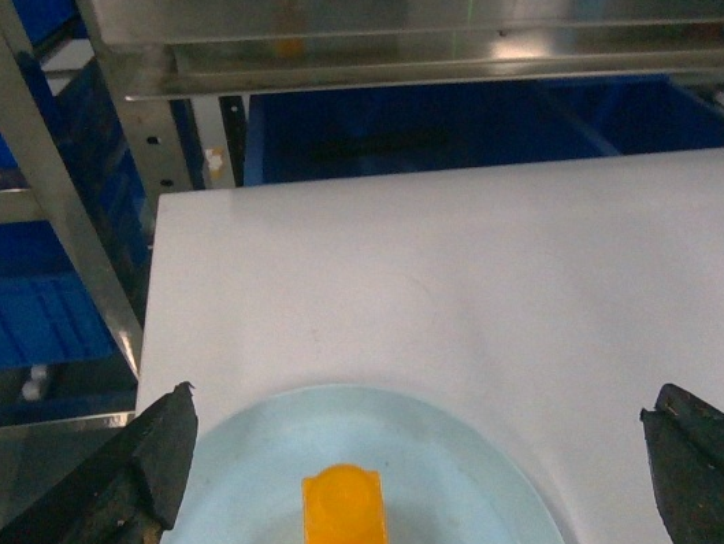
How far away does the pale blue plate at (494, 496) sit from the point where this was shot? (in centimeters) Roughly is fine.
Roughly 24 cm from the viewpoint.
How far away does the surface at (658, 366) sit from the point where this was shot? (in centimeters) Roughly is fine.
Roughly 30 cm from the viewpoint.
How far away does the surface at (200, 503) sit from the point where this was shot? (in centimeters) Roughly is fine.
Roughly 24 cm from the viewpoint.
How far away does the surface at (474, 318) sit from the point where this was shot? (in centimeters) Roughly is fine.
Roughly 32 cm from the viewpoint.
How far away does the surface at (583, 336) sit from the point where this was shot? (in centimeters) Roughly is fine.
Roughly 32 cm from the viewpoint.
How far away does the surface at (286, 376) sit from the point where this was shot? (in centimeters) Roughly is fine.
Roughly 29 cm from the viewpoint.
